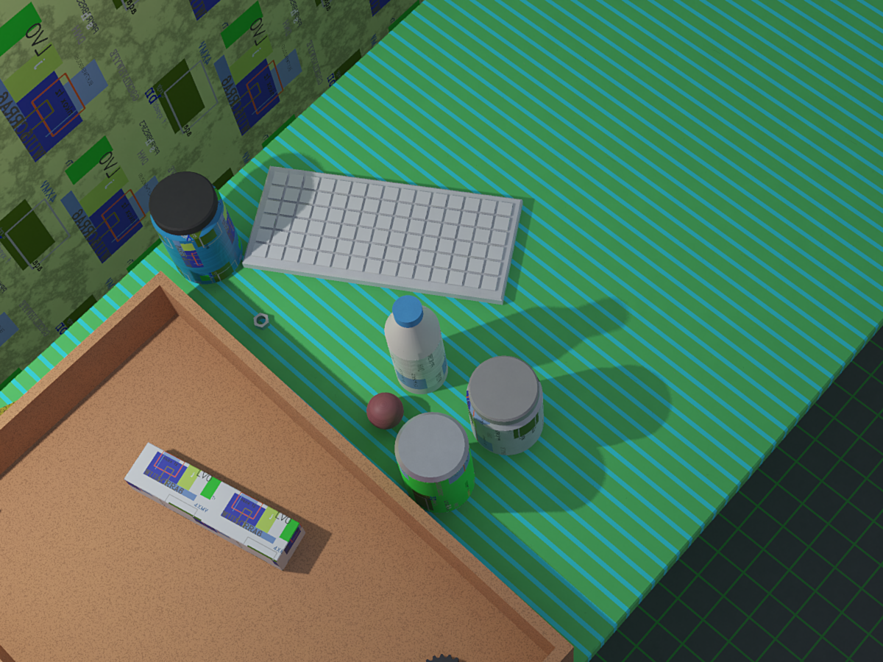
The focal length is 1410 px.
> I'd like the distance from the camera to the bottle at (416,346). Answer in meters. Leave out the unit.
1.43
> Do you think the point at (56,255) or the jar at (195,227) is closer to the camera?
jar at (195,227)
> I'd like to know the distance between the nut at (261,317) and the jar at (195,227). Answer in meters. Leave out the unit.
0.14
> What's the depth of the can at (435,462) in this frame? Answer in meters. Leave out the unit.
1.39
